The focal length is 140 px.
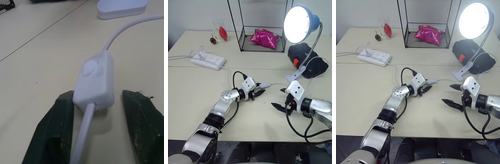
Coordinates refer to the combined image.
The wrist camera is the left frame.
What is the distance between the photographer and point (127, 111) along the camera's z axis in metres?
0.090

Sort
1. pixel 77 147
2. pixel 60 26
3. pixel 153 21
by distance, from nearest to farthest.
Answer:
pixel 77 147, pixel 153 21, pixel 60 26

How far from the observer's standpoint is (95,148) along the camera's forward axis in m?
0.082

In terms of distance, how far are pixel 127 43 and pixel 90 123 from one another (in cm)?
10.0

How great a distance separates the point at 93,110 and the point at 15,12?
11.62 inches

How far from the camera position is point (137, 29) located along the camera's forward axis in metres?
0.161

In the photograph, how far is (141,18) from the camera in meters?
0.177

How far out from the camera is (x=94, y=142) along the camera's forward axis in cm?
8.4

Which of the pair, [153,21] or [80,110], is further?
[153,21]

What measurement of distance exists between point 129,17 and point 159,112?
15.9 centimetres

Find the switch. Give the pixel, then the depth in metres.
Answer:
(94, 82), 0.087 metres

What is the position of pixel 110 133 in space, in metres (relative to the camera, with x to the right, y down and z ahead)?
(0.019, 0.033, 0.086)

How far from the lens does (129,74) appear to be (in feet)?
0.374

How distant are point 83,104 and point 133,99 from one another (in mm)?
33

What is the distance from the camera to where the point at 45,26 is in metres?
0.216

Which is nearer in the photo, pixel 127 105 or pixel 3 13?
pixel 127 105

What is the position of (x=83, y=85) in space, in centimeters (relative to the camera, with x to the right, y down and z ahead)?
(0.1, 0.2, 9.0)

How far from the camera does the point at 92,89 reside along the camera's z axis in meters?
0.084
